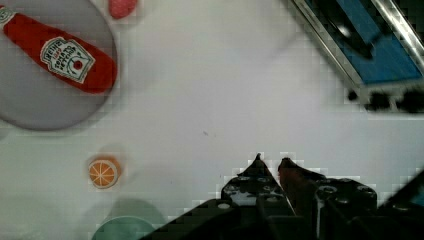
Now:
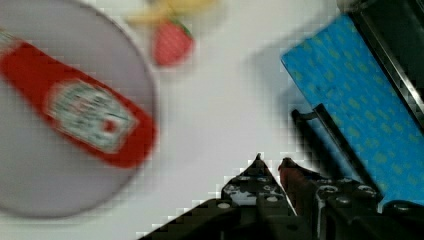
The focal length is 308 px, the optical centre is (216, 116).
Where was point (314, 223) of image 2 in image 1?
on the gripper
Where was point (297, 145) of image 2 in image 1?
hidden
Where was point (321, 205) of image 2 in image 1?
on the gripper
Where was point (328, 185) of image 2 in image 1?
on the gripper
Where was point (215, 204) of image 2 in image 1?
on the gripper
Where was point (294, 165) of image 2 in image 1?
on the gripper
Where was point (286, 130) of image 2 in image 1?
hidden
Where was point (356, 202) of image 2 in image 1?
on the gripper
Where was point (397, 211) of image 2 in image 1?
on the gripper
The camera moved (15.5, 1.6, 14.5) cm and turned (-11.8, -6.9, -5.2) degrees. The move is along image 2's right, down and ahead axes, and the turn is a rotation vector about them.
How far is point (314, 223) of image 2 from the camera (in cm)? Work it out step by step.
Match in image 1: it moves with the camera, so can't triangulate
Estimated depth ≈ 12.9 cm
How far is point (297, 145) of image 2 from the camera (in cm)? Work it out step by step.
Match in image 1: hidden, so can't triangulate
Estimated depth ≈ 38.9 cm
